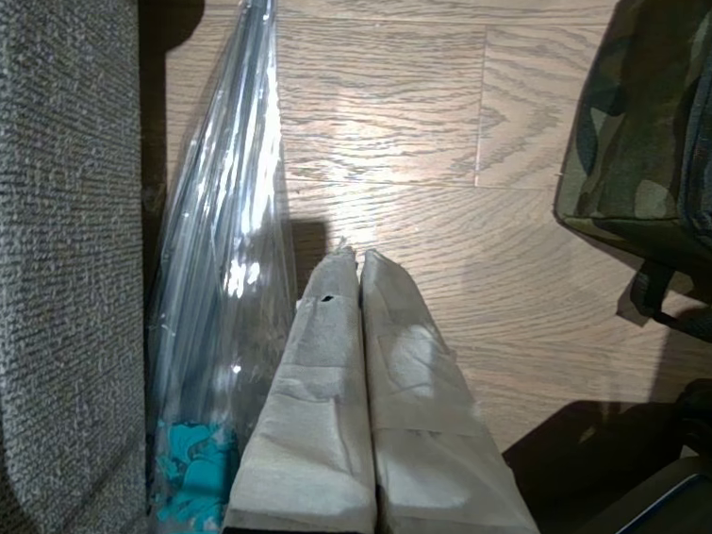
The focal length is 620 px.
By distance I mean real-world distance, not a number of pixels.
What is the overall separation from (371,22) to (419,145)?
0.108 metres

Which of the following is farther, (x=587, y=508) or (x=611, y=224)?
(x=587, y=508)

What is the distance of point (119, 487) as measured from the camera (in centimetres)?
36.1

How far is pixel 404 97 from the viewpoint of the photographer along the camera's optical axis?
1.721ft

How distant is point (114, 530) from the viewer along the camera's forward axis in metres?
0.354

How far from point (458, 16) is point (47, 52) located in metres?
0.359

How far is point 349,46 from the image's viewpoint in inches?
20.36

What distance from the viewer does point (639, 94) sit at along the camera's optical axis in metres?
0.448

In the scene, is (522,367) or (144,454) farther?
(522,367)

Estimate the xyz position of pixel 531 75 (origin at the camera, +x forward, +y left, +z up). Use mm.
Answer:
(530, -142, 158)

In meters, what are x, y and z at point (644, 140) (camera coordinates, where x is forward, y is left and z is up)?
(0.431, -0.190, 0.083)

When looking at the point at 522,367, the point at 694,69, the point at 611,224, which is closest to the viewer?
the point at 694,69

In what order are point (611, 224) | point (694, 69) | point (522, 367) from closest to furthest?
point (694, 69), point (611, 224), point (522, 367)

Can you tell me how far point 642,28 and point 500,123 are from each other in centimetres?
11.8

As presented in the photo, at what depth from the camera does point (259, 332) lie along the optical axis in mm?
478

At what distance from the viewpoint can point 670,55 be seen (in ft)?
1.395

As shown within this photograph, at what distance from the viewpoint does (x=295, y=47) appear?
51.4 cm

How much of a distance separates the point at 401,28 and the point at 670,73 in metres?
0.205

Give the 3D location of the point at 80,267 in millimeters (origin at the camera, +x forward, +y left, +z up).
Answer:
(295, 139, 0)

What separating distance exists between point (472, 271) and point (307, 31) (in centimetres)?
24.5

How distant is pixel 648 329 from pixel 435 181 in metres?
0.230

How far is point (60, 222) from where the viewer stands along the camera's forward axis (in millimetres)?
271

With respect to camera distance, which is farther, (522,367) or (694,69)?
(522,367)
